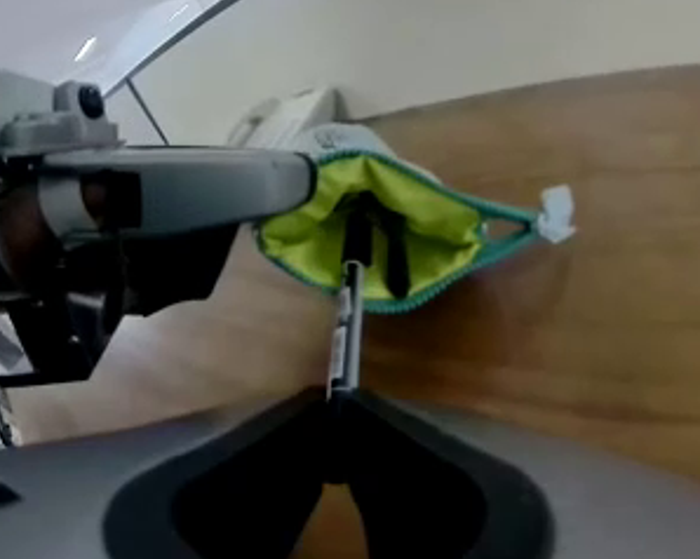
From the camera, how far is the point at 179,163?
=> 0.111 m.
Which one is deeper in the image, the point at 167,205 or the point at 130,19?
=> The point at 130,19.
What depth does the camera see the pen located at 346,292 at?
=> 0.134 m.
